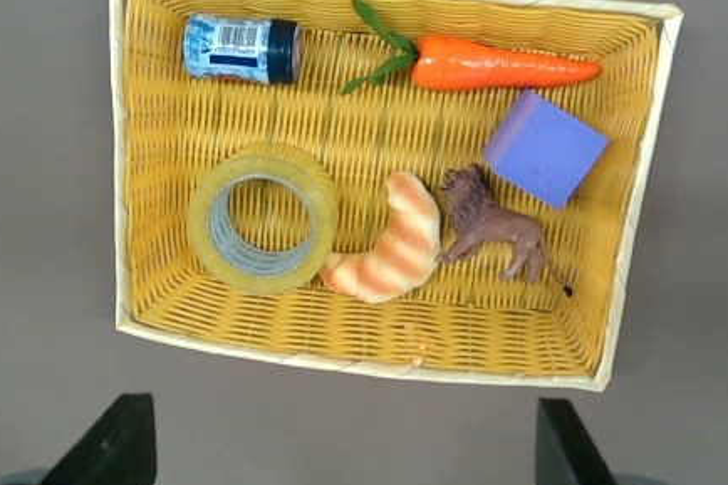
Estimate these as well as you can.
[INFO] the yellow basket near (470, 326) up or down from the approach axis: Down
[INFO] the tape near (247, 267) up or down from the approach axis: Down
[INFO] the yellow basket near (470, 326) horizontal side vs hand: Right
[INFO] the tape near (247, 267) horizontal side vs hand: Left
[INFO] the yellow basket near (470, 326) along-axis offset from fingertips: 36 centimetres
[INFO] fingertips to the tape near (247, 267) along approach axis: 34 centimetres
